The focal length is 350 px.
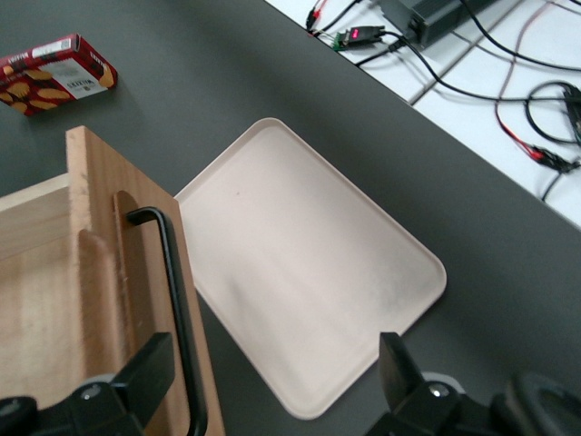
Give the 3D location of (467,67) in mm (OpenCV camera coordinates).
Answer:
(275, -241, 553)

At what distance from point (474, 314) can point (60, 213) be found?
462 millimetres

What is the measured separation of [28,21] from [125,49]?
29.8 cm

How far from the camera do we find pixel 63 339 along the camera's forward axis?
29.7 cm

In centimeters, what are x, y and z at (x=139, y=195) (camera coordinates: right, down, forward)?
(-12.9, -1.9, 28.9)

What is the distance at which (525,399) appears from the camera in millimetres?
87

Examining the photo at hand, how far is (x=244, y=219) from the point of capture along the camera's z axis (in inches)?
20.72

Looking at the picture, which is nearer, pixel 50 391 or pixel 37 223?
pixel 50 391

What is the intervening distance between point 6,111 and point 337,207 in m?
0.709

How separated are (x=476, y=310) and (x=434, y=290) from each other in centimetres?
5.3

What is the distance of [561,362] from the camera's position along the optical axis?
39.4cm

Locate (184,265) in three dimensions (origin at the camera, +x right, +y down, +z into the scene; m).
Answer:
(-0.094, 0.040, 0.300)

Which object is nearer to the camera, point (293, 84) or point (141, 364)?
point (141, 364)

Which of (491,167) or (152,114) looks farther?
(152,114)

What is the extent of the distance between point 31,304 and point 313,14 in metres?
0.631

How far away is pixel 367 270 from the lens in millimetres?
467

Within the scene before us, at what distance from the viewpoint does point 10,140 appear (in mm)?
679

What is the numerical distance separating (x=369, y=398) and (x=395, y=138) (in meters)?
0.356

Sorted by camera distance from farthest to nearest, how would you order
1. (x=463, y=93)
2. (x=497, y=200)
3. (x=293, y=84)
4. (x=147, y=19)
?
(x=147, y=19) > (x=293, y=84) > (x=463, y=93) > (x=497, y=200)

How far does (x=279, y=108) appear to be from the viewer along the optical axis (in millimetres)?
579

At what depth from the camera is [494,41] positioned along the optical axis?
1.811 ft

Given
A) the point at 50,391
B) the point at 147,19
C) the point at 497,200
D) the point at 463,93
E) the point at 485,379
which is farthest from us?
the point at 147,19

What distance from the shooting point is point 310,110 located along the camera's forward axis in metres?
0.566
